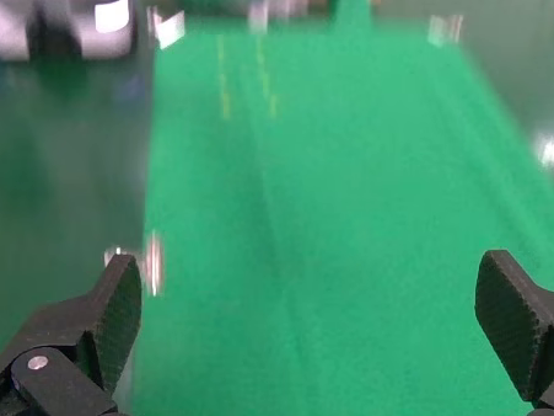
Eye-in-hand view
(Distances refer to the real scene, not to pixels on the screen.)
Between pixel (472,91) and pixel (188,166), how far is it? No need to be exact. 54 cm.
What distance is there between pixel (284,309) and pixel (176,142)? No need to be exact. 34 cm.
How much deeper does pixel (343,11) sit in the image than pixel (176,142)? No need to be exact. 77 cm.
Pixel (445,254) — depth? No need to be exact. 69 cm.
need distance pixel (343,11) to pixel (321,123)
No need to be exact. 84 cm.
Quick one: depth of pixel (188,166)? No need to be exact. 78 cm.
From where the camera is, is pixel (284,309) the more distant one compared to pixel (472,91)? No.
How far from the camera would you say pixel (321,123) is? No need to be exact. 89 cm.
